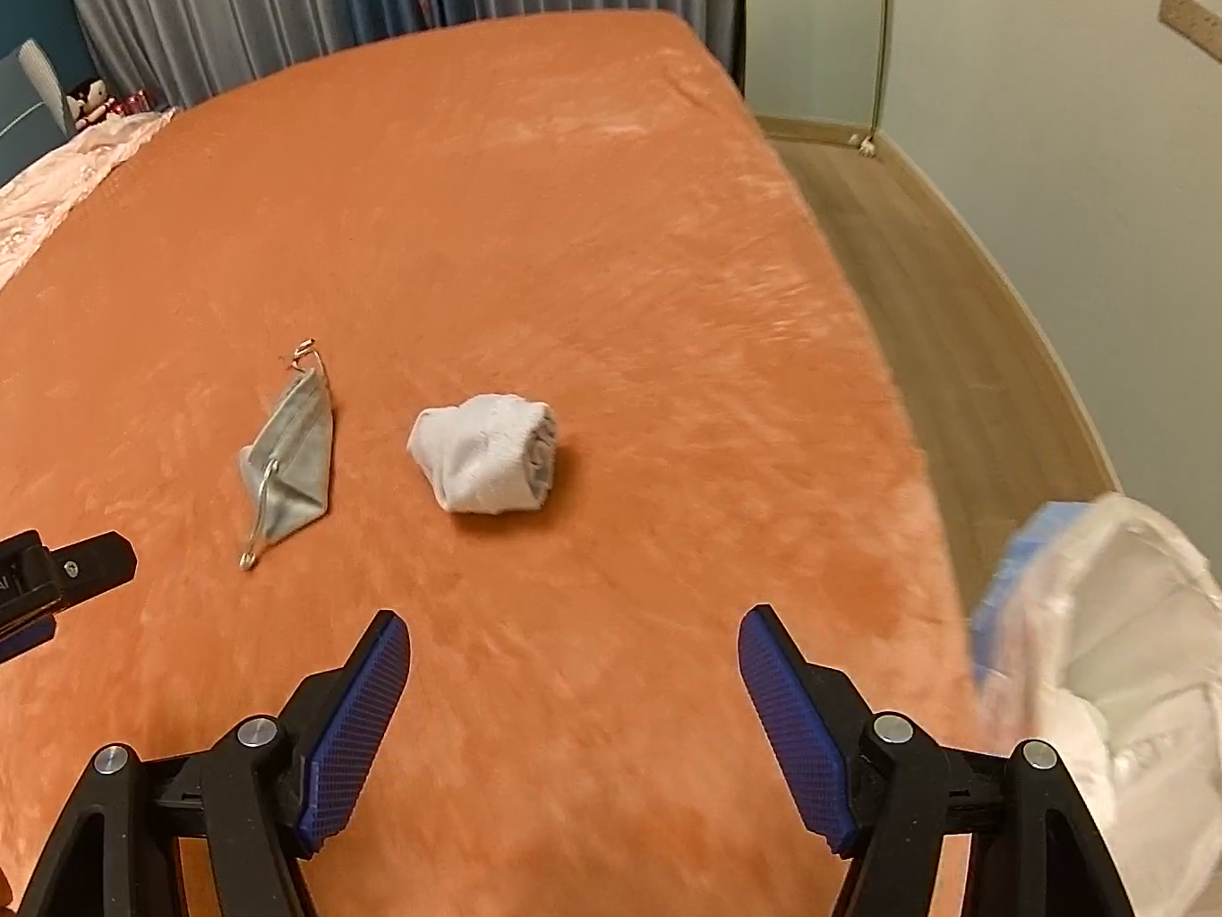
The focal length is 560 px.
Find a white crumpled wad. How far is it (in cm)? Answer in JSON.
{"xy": [487, 452], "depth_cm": 23.8}
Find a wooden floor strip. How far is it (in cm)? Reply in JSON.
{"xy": [930, 280], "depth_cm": 108.5}
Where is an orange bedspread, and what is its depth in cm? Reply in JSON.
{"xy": [572, 235], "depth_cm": 39.5}
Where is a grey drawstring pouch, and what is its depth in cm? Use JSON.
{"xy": [292, 464], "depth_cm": 27.7}
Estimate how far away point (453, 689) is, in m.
0.228
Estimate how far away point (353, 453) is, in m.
0.303
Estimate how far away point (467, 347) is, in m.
0.339
